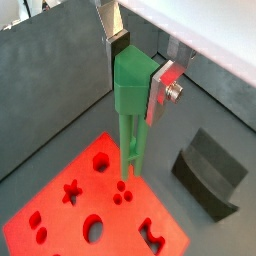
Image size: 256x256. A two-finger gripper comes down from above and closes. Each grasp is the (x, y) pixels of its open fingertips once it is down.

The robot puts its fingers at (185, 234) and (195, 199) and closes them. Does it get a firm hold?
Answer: No

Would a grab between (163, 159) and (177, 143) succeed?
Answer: No

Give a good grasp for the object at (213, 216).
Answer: [[194, 204], [204, 176]]

